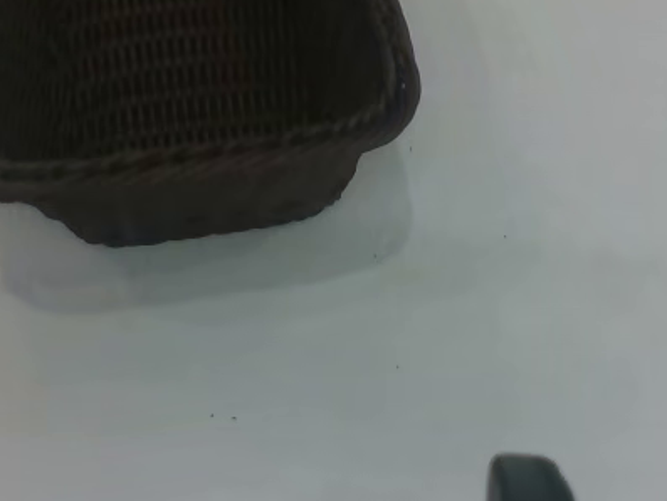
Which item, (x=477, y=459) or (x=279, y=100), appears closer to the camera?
(x=477, y=459)

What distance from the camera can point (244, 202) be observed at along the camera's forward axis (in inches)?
17.74

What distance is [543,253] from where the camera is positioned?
0.51m

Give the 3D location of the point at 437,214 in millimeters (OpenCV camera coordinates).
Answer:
(53, -18, 518)

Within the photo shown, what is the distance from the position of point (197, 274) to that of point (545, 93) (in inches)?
8.60

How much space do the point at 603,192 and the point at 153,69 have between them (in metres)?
0.24

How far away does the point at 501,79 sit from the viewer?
0.57m

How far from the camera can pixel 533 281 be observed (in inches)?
19.69

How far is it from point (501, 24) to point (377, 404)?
24.9 centimetres

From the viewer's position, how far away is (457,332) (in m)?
0.48

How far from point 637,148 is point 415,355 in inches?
6.90

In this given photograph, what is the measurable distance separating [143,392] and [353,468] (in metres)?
0.10

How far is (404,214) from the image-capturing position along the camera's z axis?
0.52 metres

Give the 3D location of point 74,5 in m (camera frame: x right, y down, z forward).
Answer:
(-0.138, -0.130, 0.546)

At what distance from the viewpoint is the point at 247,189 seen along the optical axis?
0.43 meters

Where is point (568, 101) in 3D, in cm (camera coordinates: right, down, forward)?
(12.7, -8.1, 56.2)

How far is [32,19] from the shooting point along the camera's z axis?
1.673 ft

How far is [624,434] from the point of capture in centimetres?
46.0

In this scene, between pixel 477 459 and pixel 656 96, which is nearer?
pixel 477 459

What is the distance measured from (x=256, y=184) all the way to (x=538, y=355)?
6.19 inches

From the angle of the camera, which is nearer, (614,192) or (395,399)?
(395,399)
